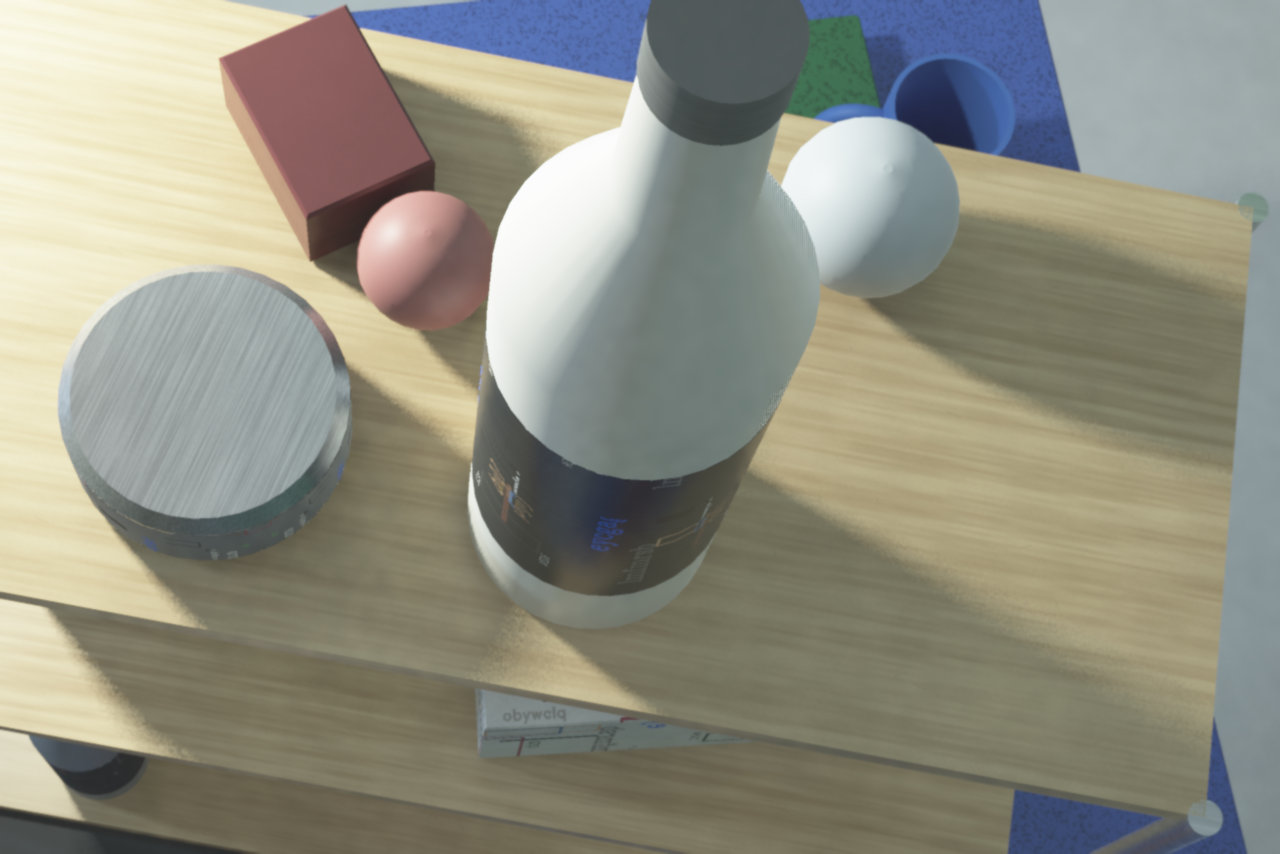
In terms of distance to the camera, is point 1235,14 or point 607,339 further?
point 1235,14

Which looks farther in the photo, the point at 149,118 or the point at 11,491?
the point at 149,118

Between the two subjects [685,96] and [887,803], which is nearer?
[685,96]

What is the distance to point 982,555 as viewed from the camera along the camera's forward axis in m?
0.692

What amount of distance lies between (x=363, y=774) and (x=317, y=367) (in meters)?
0.285

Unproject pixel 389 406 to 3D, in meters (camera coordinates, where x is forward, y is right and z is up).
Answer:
(0.687, -0.078, 0.006)

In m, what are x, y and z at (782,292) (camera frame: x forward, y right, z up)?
(0.485, 0.031, 0.030)

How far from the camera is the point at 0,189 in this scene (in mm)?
697

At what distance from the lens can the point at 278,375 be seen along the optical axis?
0.650m

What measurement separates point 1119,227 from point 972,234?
1.98 inches

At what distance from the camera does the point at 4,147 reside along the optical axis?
702mm

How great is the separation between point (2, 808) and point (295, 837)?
149 mm

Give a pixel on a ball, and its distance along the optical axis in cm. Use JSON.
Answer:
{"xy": [874, 205], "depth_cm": 66.7}

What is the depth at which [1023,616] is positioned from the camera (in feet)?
2.252

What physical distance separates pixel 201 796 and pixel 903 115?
0.539m

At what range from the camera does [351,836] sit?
1.118 metres

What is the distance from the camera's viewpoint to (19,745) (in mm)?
1115

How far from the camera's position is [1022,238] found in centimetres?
72.9
